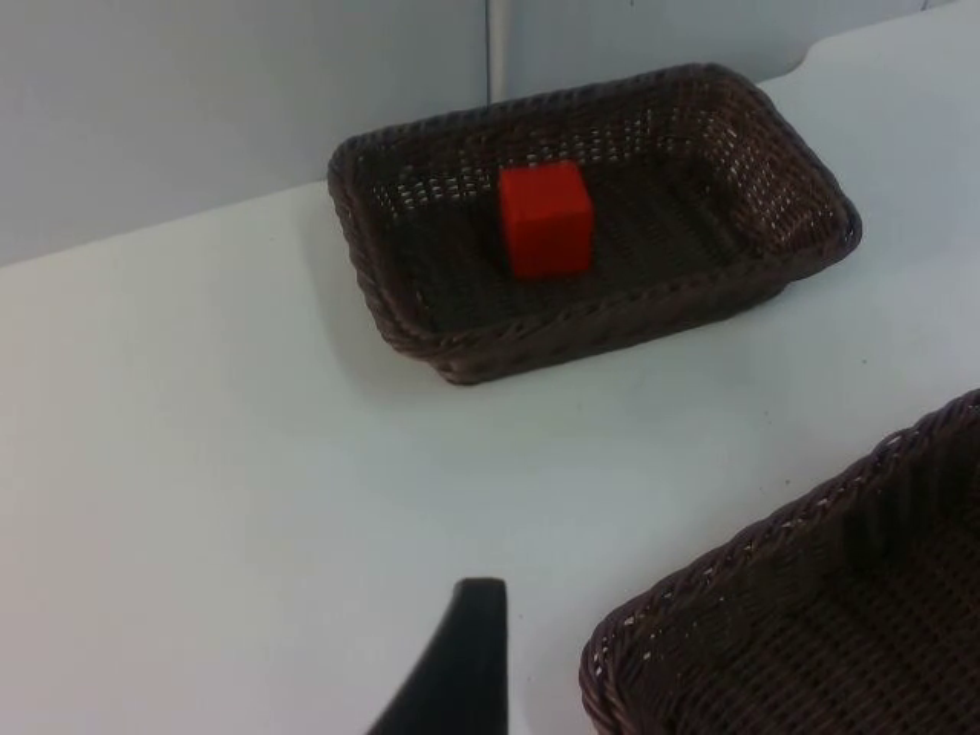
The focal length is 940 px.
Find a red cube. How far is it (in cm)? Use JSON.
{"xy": [545, 205], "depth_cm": 56.5}
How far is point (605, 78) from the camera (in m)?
0.718
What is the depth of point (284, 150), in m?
0.652
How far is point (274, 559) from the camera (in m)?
0.504
